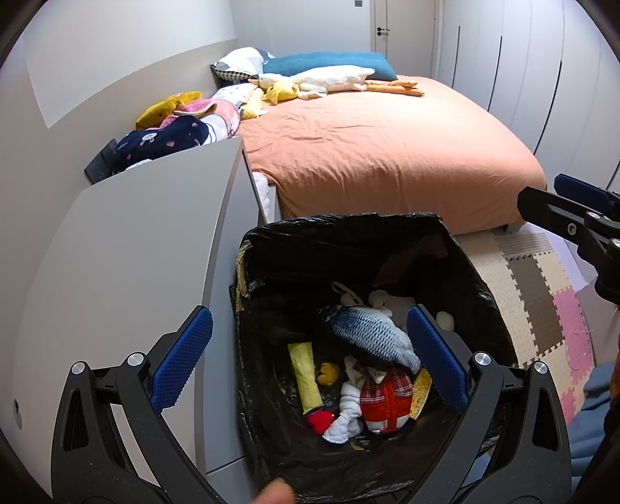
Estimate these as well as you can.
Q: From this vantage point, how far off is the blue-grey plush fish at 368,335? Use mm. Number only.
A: 342
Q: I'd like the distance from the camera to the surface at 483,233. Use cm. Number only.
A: 109.9
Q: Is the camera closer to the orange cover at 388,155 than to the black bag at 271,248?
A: no
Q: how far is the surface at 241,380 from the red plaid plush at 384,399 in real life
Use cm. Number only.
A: 24.2
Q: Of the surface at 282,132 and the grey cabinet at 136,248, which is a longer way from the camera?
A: surface at 282,132
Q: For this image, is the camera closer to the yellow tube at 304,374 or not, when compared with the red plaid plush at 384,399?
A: no
